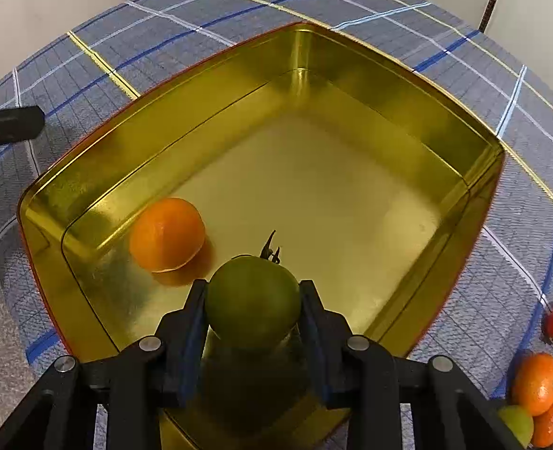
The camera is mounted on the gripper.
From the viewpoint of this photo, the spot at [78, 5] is 877 millimetres away.
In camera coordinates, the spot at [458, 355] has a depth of 130 millimetres.
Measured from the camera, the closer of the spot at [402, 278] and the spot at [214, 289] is the spot at [214, 289].
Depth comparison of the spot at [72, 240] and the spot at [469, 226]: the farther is the spot at [72, 240].
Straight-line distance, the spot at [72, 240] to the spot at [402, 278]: 199 millimetres.
